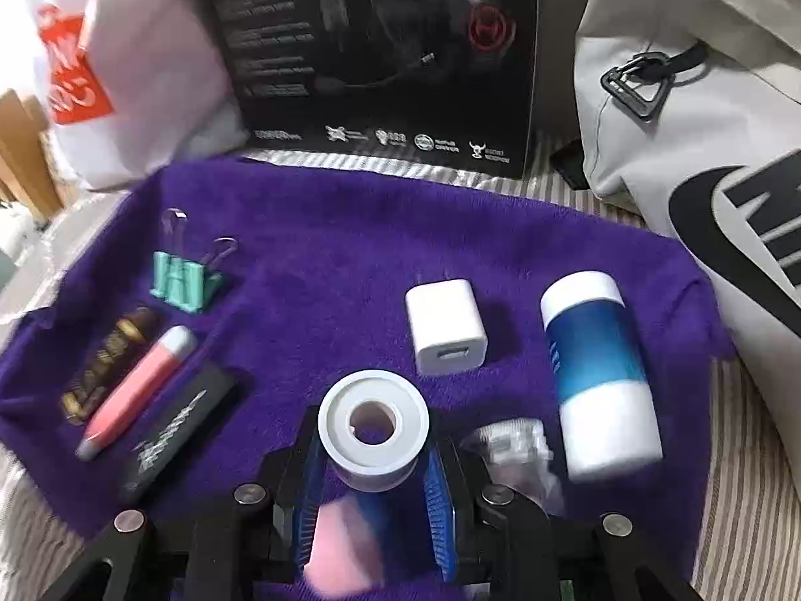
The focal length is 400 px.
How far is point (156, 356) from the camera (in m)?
0.17
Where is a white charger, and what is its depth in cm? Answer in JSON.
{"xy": [450, 342], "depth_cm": 14.3}
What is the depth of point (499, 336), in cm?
16.9
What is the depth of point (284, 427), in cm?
16.0
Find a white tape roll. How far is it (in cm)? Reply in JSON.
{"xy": [378, 403], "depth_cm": 10.4}
